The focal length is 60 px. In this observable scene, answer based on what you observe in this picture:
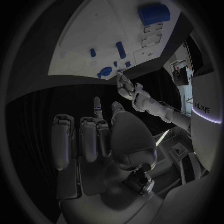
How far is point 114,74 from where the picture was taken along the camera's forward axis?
1.282 ft

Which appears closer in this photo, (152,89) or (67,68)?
(67,68)

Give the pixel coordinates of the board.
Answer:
[93,32]

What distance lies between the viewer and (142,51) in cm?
19.0

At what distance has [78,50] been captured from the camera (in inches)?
4.18

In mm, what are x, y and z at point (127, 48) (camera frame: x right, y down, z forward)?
(58, -179, 174)

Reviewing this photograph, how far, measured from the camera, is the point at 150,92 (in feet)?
3.30

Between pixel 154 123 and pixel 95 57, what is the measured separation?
135.5cm

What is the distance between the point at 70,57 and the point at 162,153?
2890mm

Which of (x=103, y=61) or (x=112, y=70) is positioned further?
(x=112, y=70)

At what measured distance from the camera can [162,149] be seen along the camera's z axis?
1778mm

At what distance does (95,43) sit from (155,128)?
1.45 meters

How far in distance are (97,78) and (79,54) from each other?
24.5cm

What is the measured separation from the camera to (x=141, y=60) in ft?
0.91

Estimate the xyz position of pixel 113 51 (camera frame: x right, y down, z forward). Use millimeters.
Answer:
(8, -148, 157)

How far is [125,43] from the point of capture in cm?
14.2

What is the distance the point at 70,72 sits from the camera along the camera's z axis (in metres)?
0.19

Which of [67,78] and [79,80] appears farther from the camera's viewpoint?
[79,80]
